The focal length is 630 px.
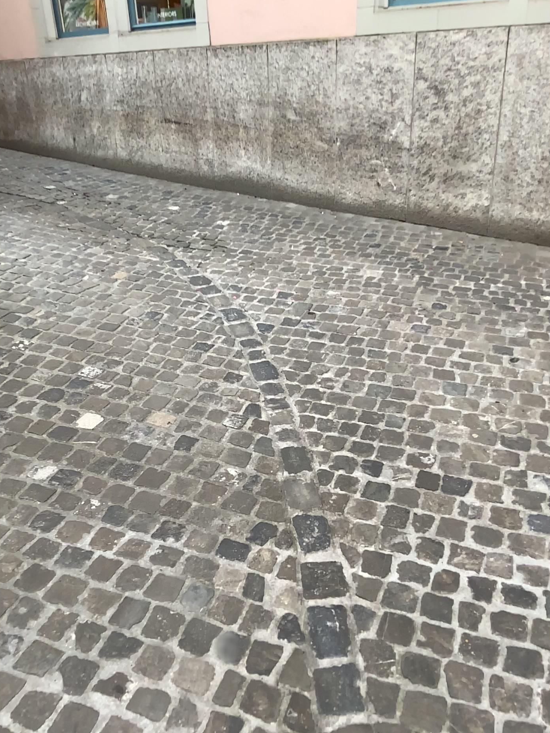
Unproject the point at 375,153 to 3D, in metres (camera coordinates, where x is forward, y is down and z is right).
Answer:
(4.77, -1.63, 0.77)

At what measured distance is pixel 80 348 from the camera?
120 inches

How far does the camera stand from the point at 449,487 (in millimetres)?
2129

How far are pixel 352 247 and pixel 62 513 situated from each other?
289cm

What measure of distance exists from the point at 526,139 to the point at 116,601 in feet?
12.5

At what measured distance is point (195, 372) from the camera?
9.40 ft

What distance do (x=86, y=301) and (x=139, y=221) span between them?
1.54 metres

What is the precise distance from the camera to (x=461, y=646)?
5.24 feet

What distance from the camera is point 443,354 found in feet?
9.64

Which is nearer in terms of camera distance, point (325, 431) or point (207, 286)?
point (325, 431)

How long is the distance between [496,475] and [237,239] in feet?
9.44

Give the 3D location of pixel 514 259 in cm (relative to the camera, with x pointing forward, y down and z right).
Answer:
(411, -70, 158)

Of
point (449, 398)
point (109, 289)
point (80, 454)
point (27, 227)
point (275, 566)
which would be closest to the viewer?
point (275, 566)

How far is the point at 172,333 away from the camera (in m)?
3.19

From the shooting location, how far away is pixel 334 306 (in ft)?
11.4

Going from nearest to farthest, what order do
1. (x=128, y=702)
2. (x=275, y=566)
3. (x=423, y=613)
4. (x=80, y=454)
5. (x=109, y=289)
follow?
1. (x=128, y=702)
2. (x=423, y=613)
3. (x=275, y=566)
4. (x=80, y=454)
5. (x=109, y=289)

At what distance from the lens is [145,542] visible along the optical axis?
1.94 meters

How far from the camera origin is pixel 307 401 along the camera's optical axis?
2642 millimetres

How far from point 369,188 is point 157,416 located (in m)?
3.07

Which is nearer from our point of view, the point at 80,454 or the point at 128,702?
the point at 128,702

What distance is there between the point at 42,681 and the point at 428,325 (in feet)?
7.82

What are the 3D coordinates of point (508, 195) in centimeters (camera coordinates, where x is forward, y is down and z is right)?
(429, -118, 160)

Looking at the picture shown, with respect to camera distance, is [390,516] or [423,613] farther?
[390,516]
